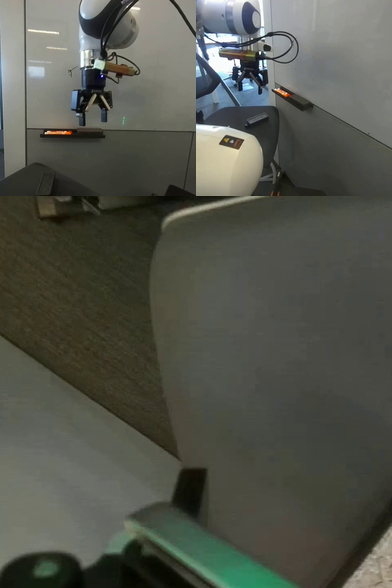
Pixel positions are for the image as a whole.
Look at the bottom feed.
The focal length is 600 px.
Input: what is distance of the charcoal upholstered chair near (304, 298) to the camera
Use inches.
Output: 17.0 in
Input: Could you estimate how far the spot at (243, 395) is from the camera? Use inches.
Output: 17.6 in
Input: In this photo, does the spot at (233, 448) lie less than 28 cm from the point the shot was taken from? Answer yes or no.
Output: no
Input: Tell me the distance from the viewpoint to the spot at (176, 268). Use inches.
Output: 17.5 in
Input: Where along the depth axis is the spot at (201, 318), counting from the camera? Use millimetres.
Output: 441 mm
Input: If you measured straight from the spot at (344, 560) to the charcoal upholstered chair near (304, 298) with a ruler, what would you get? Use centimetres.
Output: 21.0 cm
